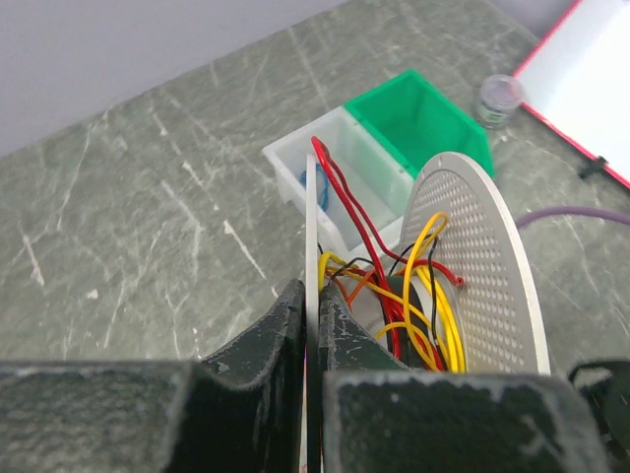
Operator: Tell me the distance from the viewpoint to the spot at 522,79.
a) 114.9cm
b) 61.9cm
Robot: b) 61.9cm
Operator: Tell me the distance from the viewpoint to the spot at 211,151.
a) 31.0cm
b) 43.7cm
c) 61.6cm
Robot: c) 61.6cm
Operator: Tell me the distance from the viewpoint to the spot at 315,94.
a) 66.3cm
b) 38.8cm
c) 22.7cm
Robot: a) 66.3cm
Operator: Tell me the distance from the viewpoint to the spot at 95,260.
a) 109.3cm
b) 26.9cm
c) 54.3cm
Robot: c) 54.3cm
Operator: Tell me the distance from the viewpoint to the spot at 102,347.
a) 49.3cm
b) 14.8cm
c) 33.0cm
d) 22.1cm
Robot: a) 49.3cm
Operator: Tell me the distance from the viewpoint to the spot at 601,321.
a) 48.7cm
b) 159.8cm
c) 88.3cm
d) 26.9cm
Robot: a) 48.7cm
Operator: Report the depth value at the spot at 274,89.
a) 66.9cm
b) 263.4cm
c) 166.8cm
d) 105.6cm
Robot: a) 66.9cm
